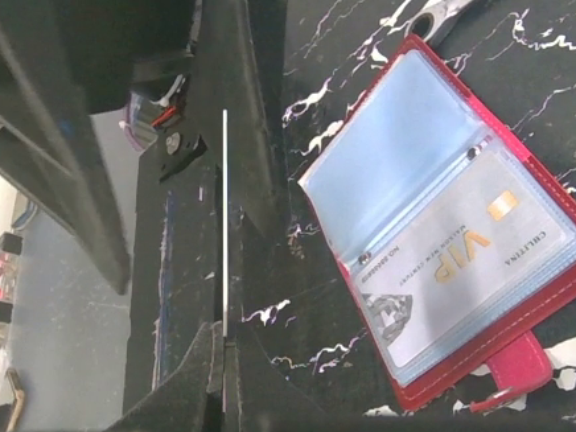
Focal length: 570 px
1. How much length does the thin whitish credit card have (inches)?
about 3.4 in
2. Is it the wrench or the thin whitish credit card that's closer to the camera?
the thin whitish credit card
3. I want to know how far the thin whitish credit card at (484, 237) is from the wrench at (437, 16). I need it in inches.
about 4.9 in
